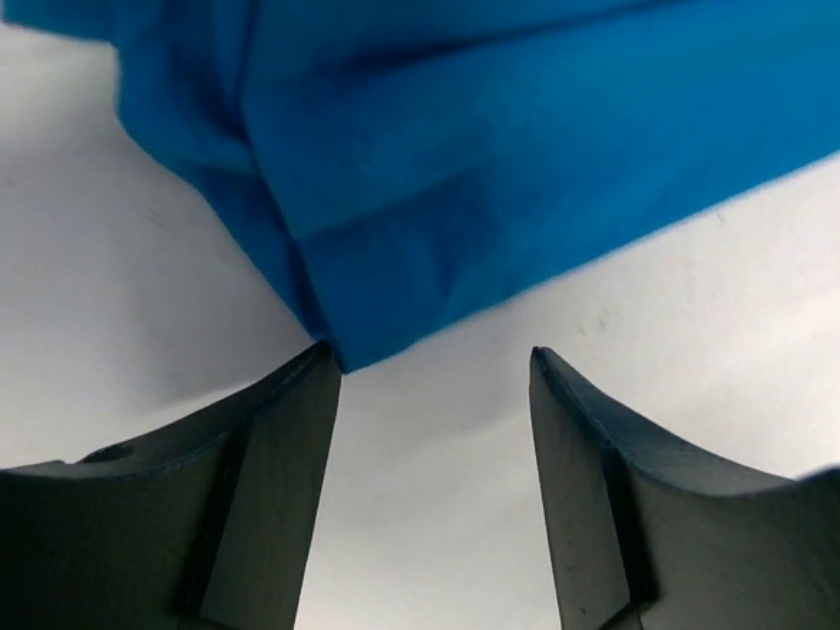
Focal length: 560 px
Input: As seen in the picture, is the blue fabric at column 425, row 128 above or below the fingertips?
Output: above
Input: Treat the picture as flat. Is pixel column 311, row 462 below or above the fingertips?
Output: below
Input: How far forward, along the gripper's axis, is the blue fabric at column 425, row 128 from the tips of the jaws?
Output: 2.1 cm
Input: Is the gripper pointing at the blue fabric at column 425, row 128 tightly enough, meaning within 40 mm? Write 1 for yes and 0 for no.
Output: 0
